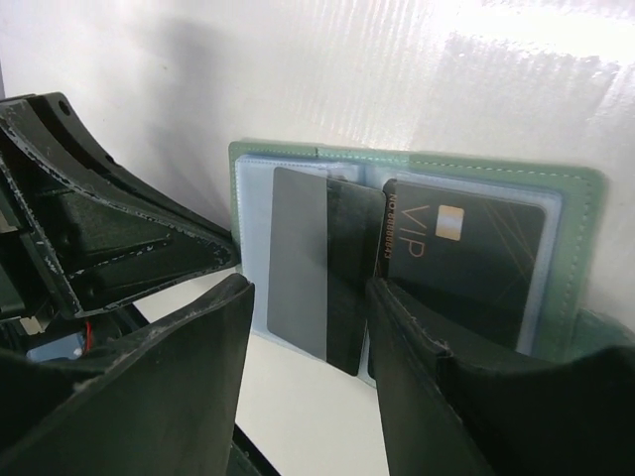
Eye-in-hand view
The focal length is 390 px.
Comparing the surface at (142,265) with the surface at (42,138), the nearer to the camera is the surface at (42,138).
Comparing the surface at (165,234) with the surface at (416,360), the nearer to the camera is the surface at (416,360).
The image puts the surface at (251,33) at a depth of 171 mm.
Along the camera's viewing axis, the surface at (236,45) is 178 mm out.
The camera sees the surface at (145,285) at a depth of 190 mm.
A straight line from the surface at (142,265) to the surface at (145,285) would be 10 mm long.
The vector from the surface at (42,138) to the surface at (251,33) has a length of 101 mm.
